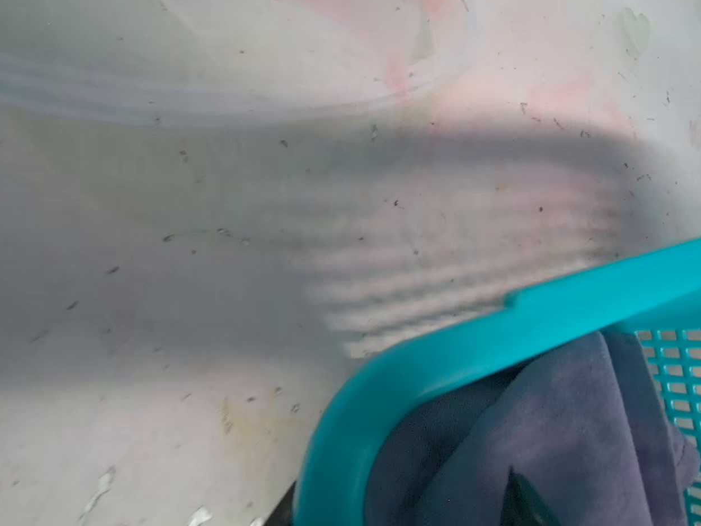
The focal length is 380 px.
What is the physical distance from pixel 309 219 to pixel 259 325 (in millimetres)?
49

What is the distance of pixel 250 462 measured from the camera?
0.17m

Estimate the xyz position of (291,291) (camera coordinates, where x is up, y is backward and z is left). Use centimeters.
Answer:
(-1.2, -17.7, 2.5)

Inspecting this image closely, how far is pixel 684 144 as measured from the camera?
271 millimetres

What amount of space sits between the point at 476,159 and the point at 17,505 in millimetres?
235

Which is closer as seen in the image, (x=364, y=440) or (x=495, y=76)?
(x=364, y=440)

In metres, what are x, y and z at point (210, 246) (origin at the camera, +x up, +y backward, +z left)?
(0.007, -0.170, 0.056)

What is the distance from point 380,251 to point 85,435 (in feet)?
0.43

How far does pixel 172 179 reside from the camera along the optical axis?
0.17m

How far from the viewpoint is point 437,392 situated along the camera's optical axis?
77 mm

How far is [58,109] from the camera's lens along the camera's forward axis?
160 millimetres

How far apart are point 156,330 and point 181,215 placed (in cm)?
4.4

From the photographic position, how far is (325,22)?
18.9cm

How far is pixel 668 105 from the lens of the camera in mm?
267

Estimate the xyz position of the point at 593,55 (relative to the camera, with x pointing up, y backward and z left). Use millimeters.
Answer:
(140, -244, -175)

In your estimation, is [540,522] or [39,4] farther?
[39,4]

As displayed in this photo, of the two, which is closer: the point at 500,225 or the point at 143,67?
the point at 143,67

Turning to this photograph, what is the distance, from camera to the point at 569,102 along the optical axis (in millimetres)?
234

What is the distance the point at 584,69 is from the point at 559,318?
9.45 inches

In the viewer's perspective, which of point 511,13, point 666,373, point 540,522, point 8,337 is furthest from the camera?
point 511,13

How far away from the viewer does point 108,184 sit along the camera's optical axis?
0.16 meters

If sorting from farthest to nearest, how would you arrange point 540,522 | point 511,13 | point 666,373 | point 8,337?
point 511,13 → point 666,373 → point 8,337 → point 540,522

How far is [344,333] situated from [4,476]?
0.12 m
